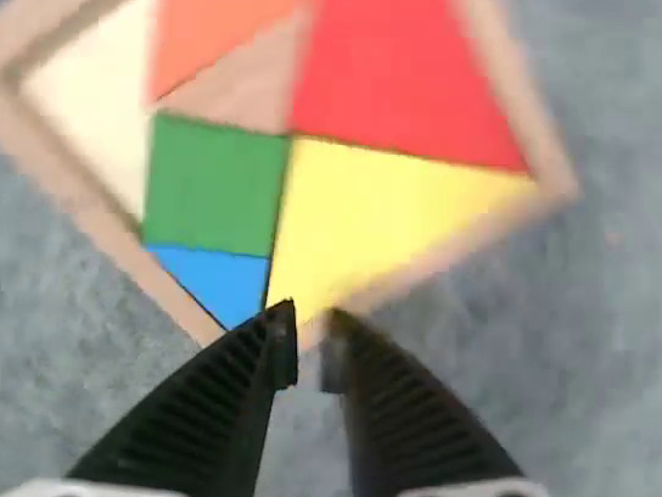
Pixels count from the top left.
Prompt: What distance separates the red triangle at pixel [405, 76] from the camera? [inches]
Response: ~5.5 inches.

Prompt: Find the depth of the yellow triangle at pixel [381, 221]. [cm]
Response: ~15.9 centimetres.

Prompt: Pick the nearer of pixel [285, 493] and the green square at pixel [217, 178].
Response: The green square at pixel [217, 178].

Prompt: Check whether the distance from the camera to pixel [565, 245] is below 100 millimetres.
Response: No.

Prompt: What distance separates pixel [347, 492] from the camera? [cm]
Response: ~22.3 centimetres.

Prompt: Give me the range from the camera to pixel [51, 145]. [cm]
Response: ~14.6 centimetres.

